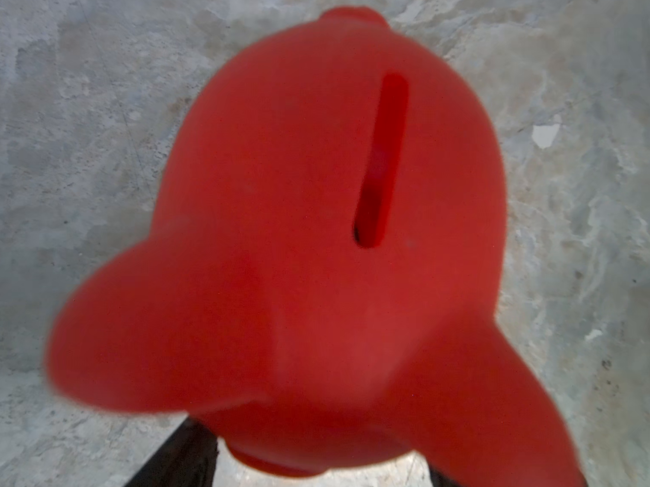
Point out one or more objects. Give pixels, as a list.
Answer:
- red pig (316,235)

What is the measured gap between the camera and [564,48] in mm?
183

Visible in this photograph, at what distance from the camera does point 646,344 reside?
0.559 feet

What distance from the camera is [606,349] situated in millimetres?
166

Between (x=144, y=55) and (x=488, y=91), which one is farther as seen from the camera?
(x=488, y=91)

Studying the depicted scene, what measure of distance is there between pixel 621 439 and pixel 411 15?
25.7 centimetres

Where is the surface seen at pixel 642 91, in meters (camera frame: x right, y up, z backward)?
(0.202, 0.091, -0.188)

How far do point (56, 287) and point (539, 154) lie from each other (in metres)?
0.266

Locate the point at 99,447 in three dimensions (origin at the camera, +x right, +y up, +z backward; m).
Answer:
(-0.103, -0.087, -0.128)

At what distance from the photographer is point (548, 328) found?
163 mm

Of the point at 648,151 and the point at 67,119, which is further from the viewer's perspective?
the point at 648,151

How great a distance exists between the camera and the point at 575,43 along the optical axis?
185 millimetres

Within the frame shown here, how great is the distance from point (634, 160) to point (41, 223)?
1.092ft

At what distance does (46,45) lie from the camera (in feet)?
0.474

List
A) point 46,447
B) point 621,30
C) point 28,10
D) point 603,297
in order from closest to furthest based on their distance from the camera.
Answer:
point 46,447, point 28,10, point 603,297, point 621,30

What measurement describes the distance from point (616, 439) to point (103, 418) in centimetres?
26.9

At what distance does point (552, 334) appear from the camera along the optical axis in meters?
0.163

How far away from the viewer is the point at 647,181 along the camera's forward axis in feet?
0.596
